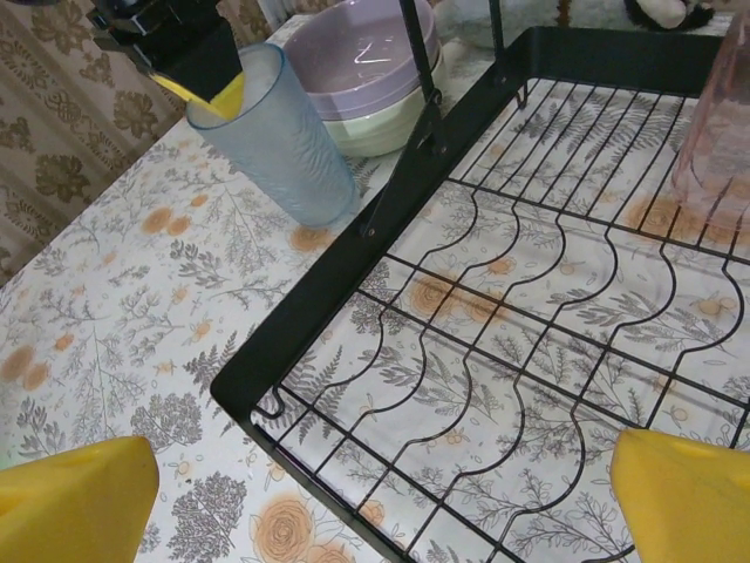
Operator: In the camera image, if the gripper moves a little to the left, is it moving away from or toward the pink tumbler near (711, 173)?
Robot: Away from.
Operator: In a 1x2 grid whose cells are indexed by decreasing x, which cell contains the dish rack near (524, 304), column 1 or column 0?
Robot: Column 0.
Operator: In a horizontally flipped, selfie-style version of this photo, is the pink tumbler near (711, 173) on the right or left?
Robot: Left.
